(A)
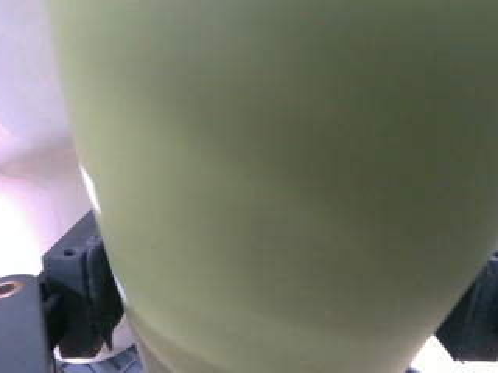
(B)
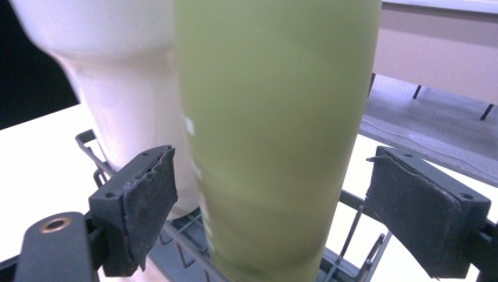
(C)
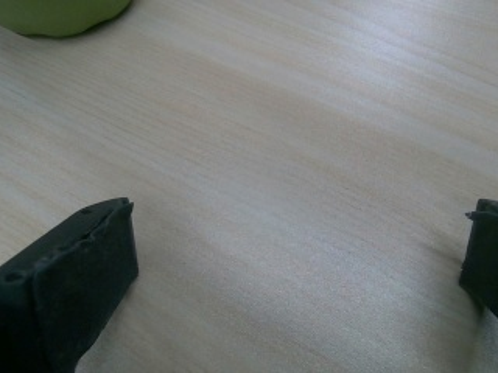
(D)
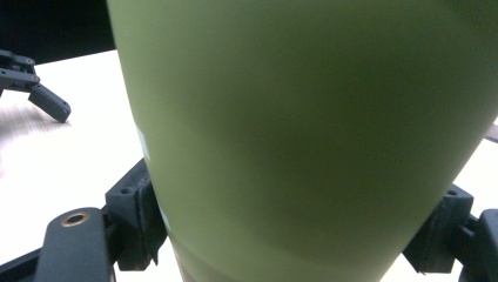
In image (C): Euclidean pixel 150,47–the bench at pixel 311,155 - 82mm
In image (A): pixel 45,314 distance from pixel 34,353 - 15mm
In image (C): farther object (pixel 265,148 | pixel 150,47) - pixel 150,47
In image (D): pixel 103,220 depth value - 65mm
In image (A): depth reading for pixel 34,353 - 47mm
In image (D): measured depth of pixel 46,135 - 262mm
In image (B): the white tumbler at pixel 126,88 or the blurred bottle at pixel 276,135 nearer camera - the blurred bottle
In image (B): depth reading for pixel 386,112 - 1773mm
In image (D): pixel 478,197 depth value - 209mm
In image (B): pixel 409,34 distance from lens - 1272mm
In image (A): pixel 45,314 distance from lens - 60mm
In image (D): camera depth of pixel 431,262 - 72mm
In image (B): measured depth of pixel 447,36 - 1191mm
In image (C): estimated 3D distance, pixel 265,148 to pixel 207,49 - 54mm
